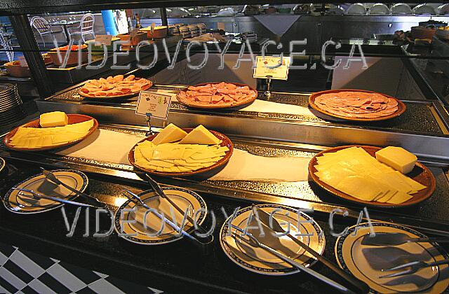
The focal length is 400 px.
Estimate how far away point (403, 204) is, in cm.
90.1
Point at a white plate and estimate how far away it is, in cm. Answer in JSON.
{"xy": [274, 242], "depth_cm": 83.1}
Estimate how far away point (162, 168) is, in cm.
109.0
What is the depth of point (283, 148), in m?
1.22
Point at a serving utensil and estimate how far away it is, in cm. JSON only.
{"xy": [50, 198], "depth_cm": 100.2}
